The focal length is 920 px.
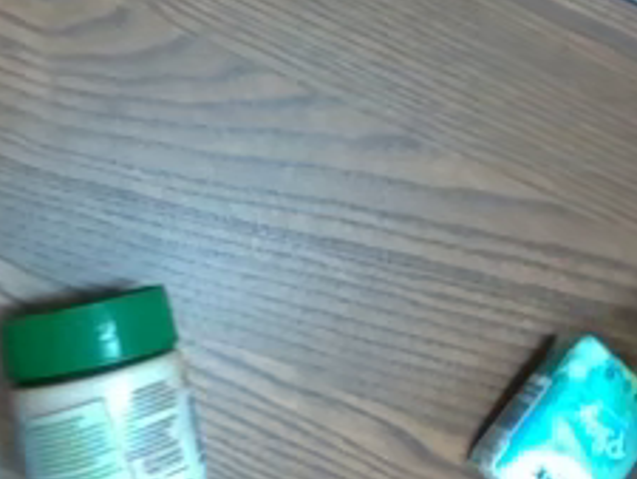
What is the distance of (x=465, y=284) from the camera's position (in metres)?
0.446

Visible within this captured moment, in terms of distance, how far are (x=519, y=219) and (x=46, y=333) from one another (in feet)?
0.777

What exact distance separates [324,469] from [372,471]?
23 millimetres

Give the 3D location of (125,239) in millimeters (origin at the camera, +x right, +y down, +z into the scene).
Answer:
(-83, 0, 386)

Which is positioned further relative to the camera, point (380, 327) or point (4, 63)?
point (380, 327)

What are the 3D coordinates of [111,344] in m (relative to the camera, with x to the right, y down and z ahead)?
(-0.074, 0.037, 0.321)

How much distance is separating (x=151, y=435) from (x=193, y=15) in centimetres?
18.8

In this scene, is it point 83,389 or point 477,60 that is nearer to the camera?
point 83,389

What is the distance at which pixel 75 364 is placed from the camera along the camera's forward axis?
32.0cm

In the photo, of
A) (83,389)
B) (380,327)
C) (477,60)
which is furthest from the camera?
(477,60)

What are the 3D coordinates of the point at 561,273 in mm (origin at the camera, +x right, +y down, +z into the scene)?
(110, 16, 466)

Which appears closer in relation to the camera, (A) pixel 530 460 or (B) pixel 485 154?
(A) pixel 530 460

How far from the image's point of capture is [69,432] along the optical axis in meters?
0.319

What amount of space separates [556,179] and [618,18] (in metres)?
0.089

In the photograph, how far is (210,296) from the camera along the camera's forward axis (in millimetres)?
399

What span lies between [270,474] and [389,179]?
0.142 m

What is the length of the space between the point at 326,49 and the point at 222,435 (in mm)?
179

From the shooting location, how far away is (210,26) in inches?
16.02

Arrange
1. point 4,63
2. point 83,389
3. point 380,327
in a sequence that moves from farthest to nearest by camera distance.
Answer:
point 380,327 > point 4,63 > point 83,389

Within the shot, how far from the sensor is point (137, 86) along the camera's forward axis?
1.286 ft

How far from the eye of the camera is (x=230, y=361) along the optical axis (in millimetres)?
401

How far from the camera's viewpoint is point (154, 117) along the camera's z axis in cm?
39.4

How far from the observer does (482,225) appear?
17.80 inches
